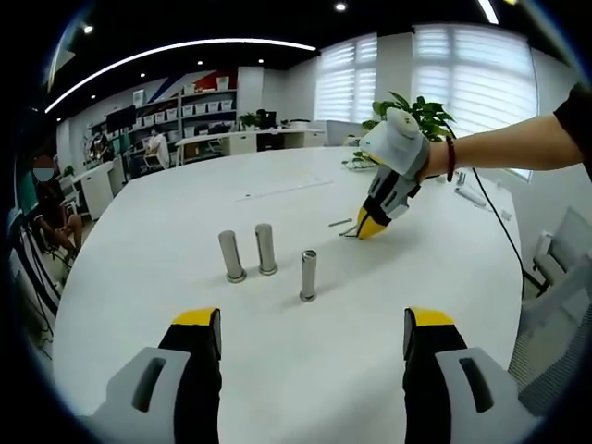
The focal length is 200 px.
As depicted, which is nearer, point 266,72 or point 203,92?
point 203,92

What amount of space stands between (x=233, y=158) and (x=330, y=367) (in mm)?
939

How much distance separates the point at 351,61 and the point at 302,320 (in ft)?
13.83

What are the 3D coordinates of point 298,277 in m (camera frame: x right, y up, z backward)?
(-0.012, -0.067, -0.244)

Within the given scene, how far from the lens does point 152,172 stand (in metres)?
3.05

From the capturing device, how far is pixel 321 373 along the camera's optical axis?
0.449 feet

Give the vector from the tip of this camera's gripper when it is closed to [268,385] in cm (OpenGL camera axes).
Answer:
(-3.7, -7.9, -0.8)

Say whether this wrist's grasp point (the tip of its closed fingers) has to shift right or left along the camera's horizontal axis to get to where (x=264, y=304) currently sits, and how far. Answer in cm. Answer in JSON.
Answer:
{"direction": "left", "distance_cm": 5.2}

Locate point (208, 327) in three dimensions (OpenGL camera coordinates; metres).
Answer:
(-0.050, -0.052, -0.079)

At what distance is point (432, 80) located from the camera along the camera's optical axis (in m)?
1.63

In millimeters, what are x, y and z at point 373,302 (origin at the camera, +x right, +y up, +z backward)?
(77, -91, -208)

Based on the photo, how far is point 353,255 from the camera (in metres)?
0.28

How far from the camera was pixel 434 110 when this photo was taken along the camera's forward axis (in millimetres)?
572

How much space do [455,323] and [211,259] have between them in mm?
344

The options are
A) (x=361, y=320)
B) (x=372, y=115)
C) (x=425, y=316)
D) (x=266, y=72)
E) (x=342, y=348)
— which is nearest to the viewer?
(x=425, y=316)

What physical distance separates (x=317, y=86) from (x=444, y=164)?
4.76 metres

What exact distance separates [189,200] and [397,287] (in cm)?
49.6

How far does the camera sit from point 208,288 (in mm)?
214

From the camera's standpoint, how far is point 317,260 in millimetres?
274

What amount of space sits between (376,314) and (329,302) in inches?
2.18

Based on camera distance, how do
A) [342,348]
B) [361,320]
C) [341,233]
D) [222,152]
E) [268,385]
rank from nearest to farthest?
[268,385], [342,348], [361,320], [341,233], [222,152]

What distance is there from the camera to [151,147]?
2.87 meters

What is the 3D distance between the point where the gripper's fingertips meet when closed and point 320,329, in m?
0.08

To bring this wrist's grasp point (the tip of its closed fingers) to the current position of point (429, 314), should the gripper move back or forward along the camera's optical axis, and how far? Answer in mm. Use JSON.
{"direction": "back", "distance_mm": 30}

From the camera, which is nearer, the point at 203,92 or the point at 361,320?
the point at 361,320

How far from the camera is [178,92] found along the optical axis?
329.4 centimetres

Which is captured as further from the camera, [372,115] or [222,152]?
[222,152]
